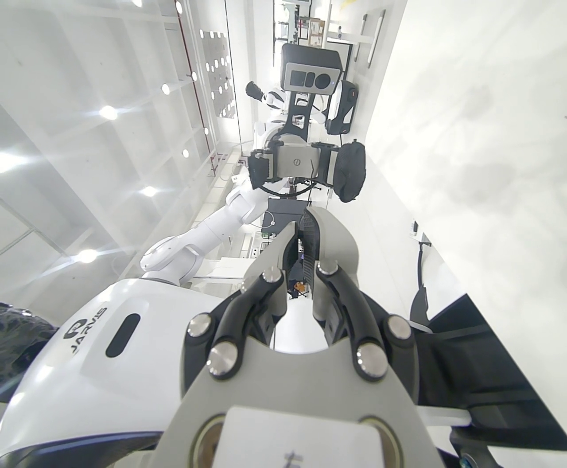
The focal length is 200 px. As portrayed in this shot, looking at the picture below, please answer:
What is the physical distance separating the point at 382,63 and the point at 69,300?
273.47 inches

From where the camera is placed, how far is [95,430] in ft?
0.921

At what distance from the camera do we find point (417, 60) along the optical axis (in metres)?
0.398

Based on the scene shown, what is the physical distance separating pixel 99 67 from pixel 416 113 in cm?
629.9

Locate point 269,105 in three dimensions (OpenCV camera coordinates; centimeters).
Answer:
(-41.3, -153.1, 266.3)

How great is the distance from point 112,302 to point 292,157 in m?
0.446

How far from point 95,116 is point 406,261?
19.916ft

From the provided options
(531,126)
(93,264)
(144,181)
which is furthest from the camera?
(144,181)

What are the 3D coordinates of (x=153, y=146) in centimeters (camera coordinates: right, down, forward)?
(-389.2, -192.7, 522.4)

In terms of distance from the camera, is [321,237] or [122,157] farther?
[122,157]

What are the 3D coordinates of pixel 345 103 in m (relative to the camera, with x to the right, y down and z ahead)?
(0.602, -1.533, 2.615)

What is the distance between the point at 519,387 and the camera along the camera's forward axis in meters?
0.437

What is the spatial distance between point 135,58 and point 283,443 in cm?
711.6

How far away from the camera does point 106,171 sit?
4.300m

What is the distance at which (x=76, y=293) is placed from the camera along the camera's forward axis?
4.260 meters

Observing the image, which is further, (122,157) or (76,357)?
(122,157)

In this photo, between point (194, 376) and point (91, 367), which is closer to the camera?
point (194, 376)

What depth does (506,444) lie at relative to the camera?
1.461 ft

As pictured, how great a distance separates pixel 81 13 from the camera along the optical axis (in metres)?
3.595

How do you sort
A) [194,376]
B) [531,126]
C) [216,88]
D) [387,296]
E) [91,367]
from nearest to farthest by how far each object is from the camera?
[194,376] < [531,126] < [91,367] < [387,296] < [216,88]

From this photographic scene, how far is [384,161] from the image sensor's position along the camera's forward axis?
1.681 ft

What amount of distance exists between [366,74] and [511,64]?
2719 millimetres

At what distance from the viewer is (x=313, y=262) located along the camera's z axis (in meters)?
0.103
